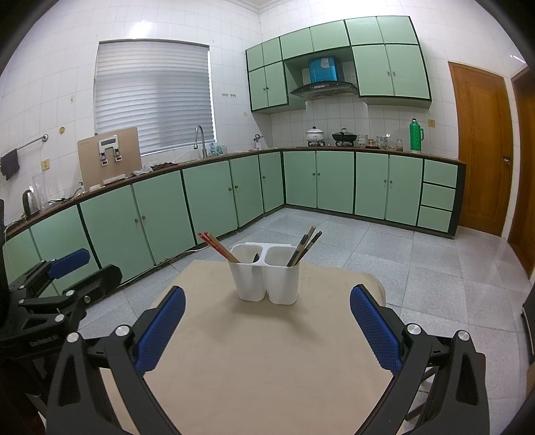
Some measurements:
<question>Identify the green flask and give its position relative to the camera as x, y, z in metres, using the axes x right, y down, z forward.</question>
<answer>1.435, -0.903, 1.427</answer>
